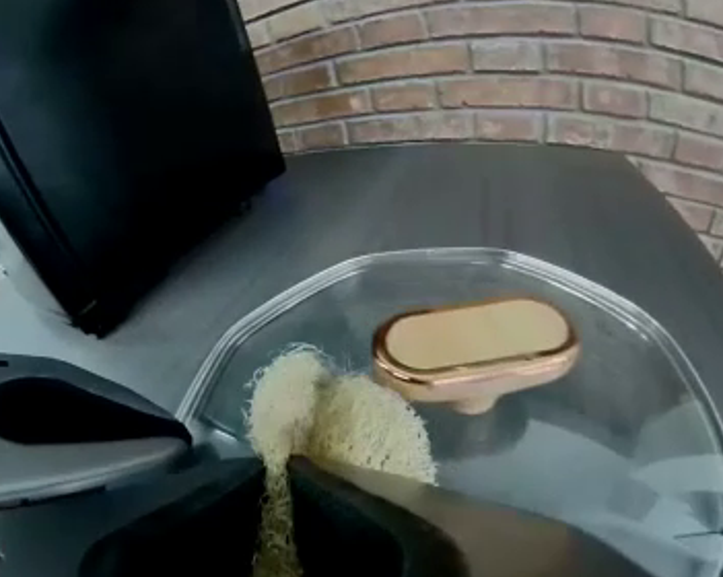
Out of the point at [526, 73] and the point at [83, 252], the one further from the camera is the point at [526, 73].
The point at [398, 254] lies at roughly 26.7 cm from the camera.
The camera sees the point at [176, 297] at a depth of 26.9 cm.
